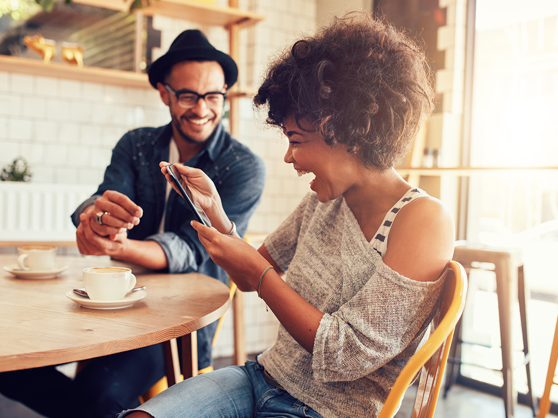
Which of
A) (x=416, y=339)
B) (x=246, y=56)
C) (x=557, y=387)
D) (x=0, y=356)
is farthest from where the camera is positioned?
(x=246, y=56)

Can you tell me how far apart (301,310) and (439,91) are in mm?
2349

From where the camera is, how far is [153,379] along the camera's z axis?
4.91 ft

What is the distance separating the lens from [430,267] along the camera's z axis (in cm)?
90

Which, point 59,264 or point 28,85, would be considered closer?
point 59,264

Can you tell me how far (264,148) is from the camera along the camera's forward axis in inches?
139

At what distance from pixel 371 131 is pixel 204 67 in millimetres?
1042

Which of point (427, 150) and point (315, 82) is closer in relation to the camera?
point (315, 82)

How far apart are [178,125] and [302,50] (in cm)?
96

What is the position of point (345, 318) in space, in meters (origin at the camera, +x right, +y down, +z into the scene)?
(0.13, 0.21, 0.91)

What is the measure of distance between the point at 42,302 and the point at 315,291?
618 mm

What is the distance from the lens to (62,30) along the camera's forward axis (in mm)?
2905

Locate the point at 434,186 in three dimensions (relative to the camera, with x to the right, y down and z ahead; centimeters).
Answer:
(95, -14, 289)

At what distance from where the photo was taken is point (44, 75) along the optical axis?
2.82 meters

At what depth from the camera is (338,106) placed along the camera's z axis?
1.01 meters

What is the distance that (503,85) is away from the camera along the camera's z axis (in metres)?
2.80

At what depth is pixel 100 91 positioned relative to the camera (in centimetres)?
301

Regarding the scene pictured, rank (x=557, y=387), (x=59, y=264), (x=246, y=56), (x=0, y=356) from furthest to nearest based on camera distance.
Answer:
1. (x=246, y=56)
2. (x=557, y=387)
3. (x=59, y=264)
4. (x=0, y=356)

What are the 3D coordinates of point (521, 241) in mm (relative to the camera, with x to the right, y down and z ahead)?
(1393, 186, 2724)

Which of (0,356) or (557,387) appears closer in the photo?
(0,356)

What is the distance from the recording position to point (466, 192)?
9.67ft

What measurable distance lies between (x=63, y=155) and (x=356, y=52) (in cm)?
242

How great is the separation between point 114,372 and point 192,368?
0.81 feet
